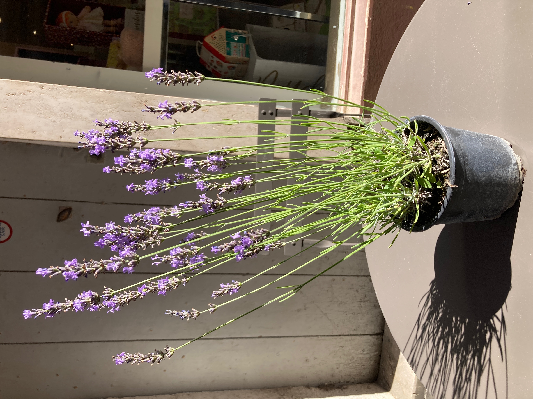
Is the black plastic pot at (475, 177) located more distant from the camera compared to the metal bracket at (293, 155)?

No.

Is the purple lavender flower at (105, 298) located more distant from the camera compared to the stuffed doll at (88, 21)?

No.

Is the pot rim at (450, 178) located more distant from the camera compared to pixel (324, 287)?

No.

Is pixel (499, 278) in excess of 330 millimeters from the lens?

Yes.

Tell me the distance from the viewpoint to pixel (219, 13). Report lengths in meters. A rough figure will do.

1.46 meters.

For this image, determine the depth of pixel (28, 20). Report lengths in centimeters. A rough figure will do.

133 centimeters.

